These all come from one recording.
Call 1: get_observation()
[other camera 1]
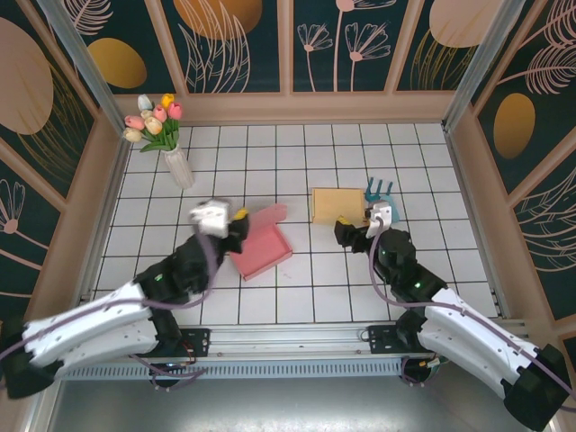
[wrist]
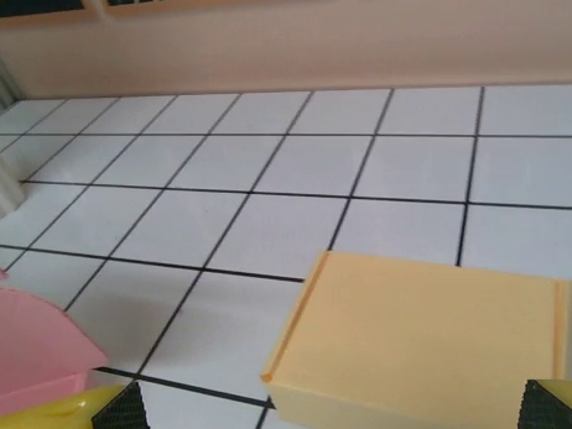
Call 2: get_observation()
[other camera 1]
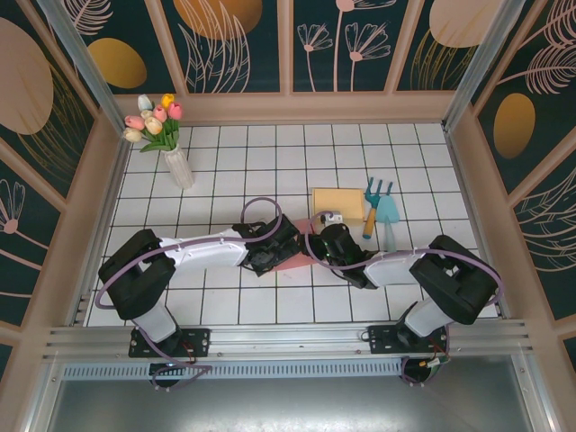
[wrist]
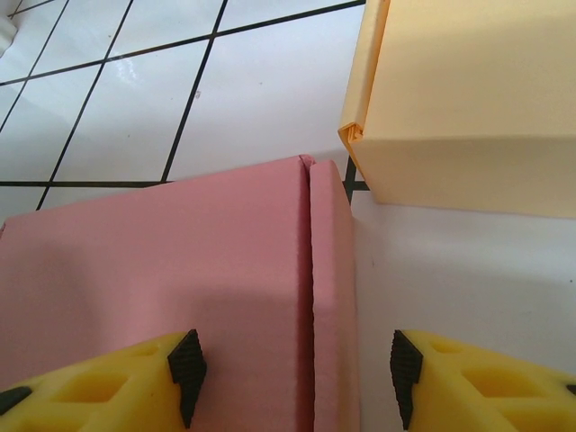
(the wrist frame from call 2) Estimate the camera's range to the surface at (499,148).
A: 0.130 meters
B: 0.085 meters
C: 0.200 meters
B
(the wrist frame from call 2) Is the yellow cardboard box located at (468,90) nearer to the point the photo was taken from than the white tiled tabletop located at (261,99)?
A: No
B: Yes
B
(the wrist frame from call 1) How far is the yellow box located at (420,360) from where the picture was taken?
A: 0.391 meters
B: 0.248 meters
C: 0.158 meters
B
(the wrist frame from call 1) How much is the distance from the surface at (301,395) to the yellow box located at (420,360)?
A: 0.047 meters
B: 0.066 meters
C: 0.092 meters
B
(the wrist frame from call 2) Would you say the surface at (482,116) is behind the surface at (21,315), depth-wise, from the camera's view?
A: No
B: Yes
A
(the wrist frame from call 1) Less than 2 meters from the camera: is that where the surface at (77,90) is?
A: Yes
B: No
A
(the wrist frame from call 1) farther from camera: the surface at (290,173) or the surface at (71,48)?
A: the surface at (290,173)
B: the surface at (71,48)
B
